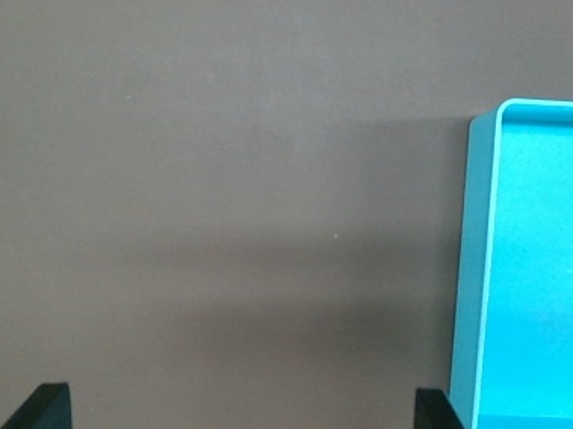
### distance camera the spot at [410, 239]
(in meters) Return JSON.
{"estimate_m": 0.578}

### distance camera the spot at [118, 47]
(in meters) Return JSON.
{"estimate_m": 0.554}

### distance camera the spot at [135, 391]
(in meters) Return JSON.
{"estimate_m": 0.599}

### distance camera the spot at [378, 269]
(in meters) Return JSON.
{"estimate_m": 0.582}

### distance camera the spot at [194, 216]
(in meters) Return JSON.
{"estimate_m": 0.576}

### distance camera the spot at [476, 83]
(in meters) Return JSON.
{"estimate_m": 0.558}

